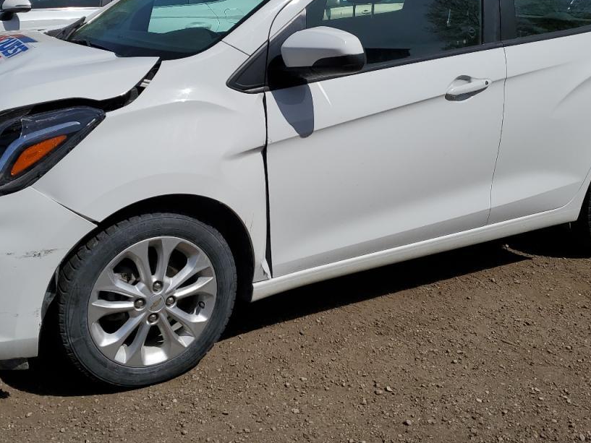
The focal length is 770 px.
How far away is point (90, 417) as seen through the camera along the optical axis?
288cm

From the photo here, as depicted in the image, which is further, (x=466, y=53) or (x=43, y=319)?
(x=466, y=53)

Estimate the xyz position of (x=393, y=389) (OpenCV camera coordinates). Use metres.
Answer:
(0.40, 0.68, 3.21)

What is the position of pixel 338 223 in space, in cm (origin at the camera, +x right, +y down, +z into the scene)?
(19, 1, 337)

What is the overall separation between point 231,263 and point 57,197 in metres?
0.78

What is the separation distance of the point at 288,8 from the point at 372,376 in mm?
1586

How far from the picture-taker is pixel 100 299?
2868 millimetres

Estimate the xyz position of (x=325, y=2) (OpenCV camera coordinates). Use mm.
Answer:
(131, -944, 3264)

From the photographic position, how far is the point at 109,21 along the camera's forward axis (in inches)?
151

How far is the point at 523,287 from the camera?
4292 millimetres

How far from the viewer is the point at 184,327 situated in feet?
10.1

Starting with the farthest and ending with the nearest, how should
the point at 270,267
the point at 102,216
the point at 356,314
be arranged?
the point at 356,314, the point at 270,267, the point at 102,216

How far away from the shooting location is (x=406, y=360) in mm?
3450

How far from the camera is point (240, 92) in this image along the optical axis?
3024 millimetres

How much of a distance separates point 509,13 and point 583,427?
6.49 feet

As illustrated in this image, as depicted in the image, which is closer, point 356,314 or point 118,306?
point 118,306

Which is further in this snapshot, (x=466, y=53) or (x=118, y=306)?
(x=466, y=53)

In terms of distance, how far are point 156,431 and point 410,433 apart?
3.06 feet

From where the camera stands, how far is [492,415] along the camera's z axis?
3.06 meters

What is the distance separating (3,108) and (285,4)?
120 centimetres

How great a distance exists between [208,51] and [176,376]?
1320 millimetres

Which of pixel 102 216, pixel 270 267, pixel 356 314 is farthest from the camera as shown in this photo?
pixel 356 314

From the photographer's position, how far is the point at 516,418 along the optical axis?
304 centimetres
